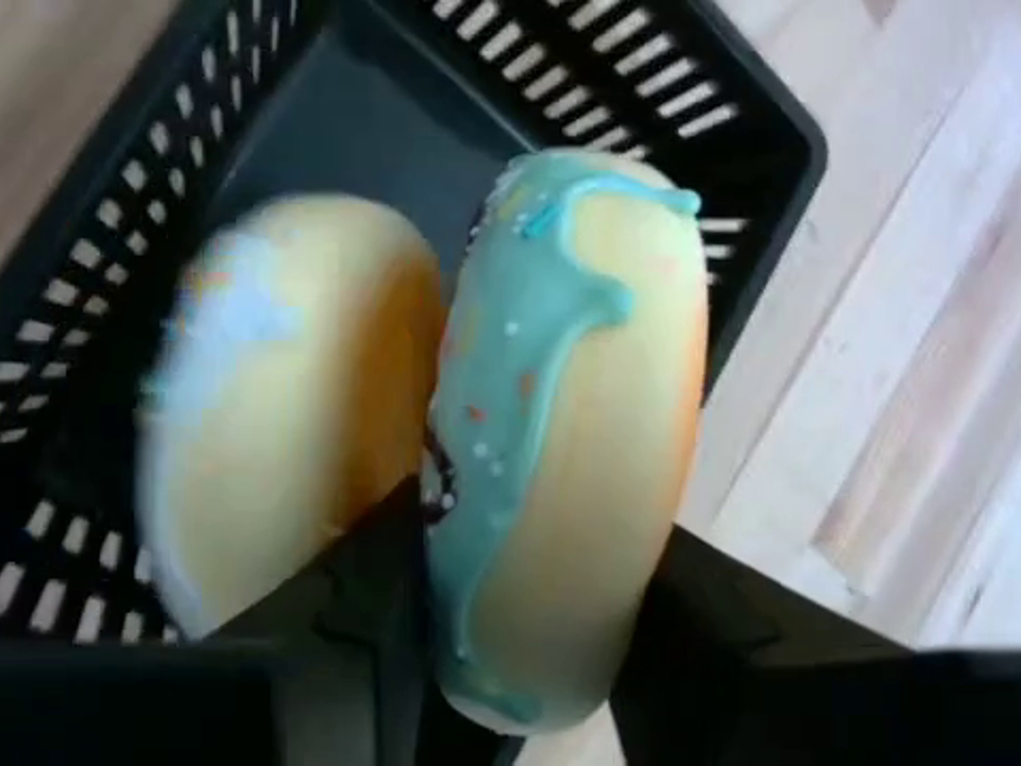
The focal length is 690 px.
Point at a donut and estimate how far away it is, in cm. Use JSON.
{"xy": [564, 403], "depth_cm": 6.7}
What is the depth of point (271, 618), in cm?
6.3
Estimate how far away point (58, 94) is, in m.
0.14
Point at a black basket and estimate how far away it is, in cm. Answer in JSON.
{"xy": [377, 98], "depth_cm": 16.0}
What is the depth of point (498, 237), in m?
0.07
